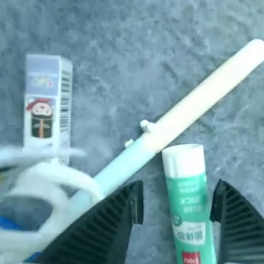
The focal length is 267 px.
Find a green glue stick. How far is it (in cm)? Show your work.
Location: (188, 200)
Opposite edges: (170, 215), (209, 210)
Size in pixels = √((209 - 170)² + (215 - 210)²) = 39 px
Physical size ≈ 1.8 cm
Distance from the camera = focal length · physical size / size in pixels = 267 · 1.8 / 39 = 12.3 cm
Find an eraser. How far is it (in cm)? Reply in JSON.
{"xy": [47, 105], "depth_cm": 11.9}
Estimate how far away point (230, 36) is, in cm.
13.0
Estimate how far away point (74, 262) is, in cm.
8.0
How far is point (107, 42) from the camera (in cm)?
13.1
